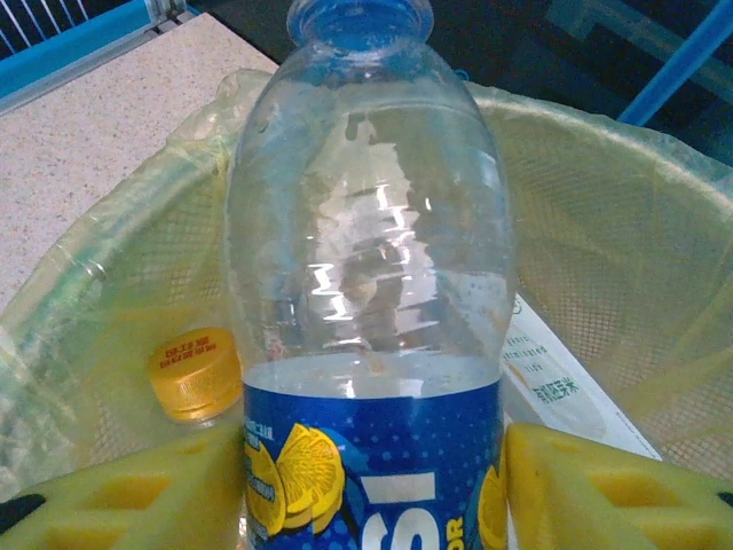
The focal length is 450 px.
[request] The point at column 690, row 261 — depth? In cm, please.
[reply] 18.2
[request] The blue-labelled bottle at column 367, row 287 — depth? In cm, please.
[reply] 8.0
[request] The point at column 10, row 276 — depth? In cm, please.
[reply] 38.6
[request] The point at column 347, row 370 — depth? In cm, please.
[reply] 7.4
[request] The point at column 159, row 308 — depth? In cm, please.
[reply] 13.2
[request] The point at column 172, row 204 — depth? In cm, please.
[reply] 12.4
[request] the point at column 50, row 493 further than 3 cm from cam
[reply] Yes.
[request] Checking: how far is the point at column 337, row 395 from my camera right now? In cm, please.
[reply] 7.0
